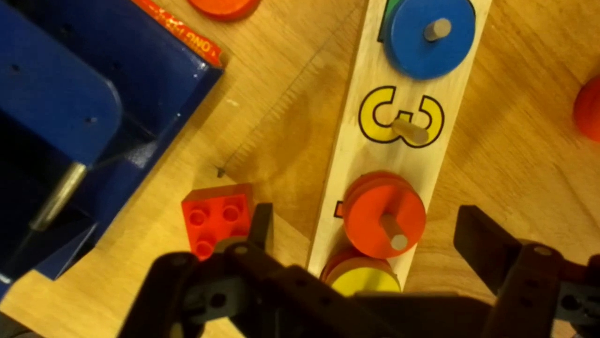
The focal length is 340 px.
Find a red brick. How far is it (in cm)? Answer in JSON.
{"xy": [217, 220], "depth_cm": 16.5}
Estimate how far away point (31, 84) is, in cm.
9.0
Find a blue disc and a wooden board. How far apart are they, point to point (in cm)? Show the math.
Blue disc: pixel (416, 53), depth ≈ 14.5 cm
Wooden board: pixel (347, 140), depth ≈ 16.5 cm
Difference in the image plane ≈ 4.4 cm
Depth difference = 16.5 - 14.5 = 2.0 cm
Straight-line distance = √(difference in the image plane² + depth difference²) = √(4.4² + 2.0²) = 4.8 cm
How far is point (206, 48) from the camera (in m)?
0.157
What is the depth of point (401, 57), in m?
0.146
